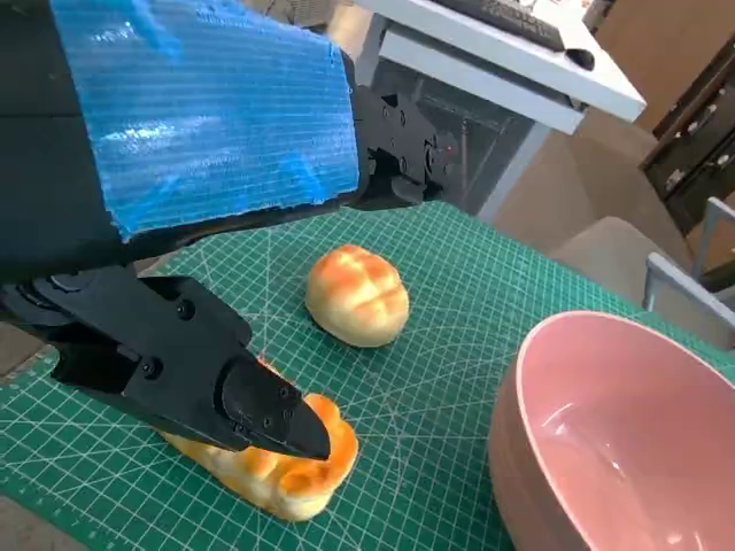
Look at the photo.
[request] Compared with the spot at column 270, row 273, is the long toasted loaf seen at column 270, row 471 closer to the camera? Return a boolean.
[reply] True
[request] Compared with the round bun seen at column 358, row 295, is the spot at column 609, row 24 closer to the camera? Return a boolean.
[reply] False
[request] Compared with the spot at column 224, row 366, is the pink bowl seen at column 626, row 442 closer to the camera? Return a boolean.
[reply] False
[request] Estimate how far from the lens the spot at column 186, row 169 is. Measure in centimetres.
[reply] It's about 6.0 centimetres away.
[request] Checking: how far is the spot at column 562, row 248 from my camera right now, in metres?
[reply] Roughly 1.124 metres.
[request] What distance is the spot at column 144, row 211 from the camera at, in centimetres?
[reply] Roughly 5.7 centimetres from the viewpoint.
